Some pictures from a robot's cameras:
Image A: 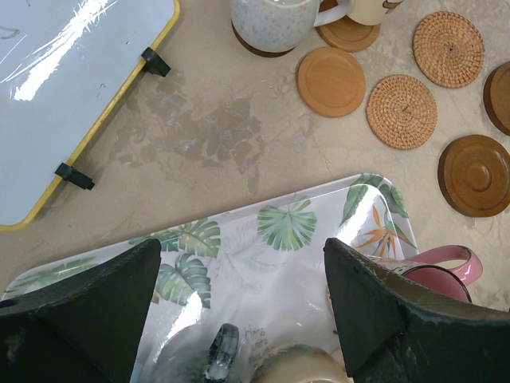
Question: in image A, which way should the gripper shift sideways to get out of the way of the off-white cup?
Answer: Left

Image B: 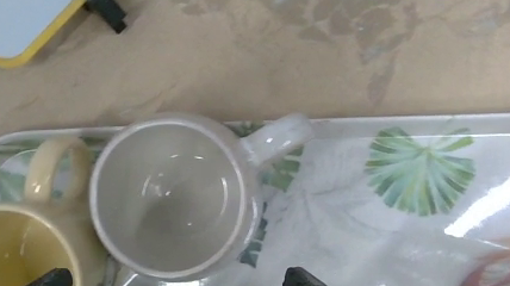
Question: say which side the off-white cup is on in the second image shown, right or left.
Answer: Left

